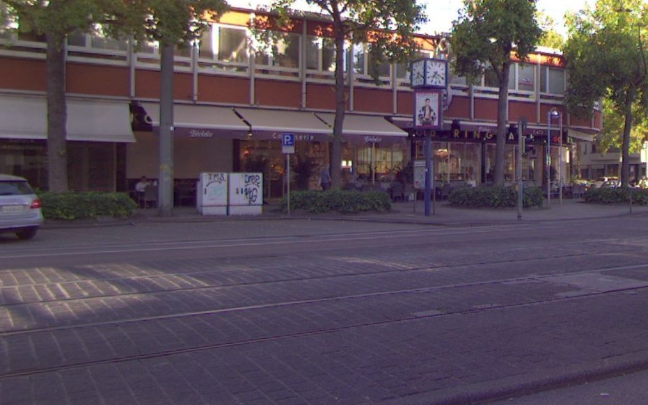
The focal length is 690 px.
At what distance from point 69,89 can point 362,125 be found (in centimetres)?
1087

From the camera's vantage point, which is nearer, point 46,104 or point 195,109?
point 46,104

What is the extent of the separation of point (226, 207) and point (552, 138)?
872 inches

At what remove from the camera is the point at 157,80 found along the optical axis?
938 inches

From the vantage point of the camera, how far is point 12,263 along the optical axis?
12.3 m

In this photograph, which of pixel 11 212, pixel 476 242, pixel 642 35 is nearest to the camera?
pixel 476 242

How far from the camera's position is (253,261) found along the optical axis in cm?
1104

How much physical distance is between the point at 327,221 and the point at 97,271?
1201cm

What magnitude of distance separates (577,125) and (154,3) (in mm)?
27557

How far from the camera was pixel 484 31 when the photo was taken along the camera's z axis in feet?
91.1

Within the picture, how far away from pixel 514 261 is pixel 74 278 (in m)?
5.96

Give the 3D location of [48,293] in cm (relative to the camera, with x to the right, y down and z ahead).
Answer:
(-301, 97, 858)

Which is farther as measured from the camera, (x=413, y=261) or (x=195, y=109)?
(x=195, y=109)

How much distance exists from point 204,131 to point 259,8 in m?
6.05

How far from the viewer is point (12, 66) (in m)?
25.8

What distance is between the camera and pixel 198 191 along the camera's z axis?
2432cm

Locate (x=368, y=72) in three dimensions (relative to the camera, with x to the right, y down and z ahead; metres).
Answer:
(1.84, -5.09, 27.90)

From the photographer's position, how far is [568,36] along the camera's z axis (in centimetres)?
3317

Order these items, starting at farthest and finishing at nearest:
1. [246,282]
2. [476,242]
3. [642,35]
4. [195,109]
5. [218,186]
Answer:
[642,35]
[195,109]
[218,186]
[476,242]
[246,282]

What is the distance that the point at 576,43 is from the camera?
105ft

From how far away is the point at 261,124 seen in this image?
89.3 ft

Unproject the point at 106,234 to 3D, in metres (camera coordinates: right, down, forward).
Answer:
(-5.28, 0.73, 18.71)

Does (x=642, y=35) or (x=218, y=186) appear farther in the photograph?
(x=642, y=35)
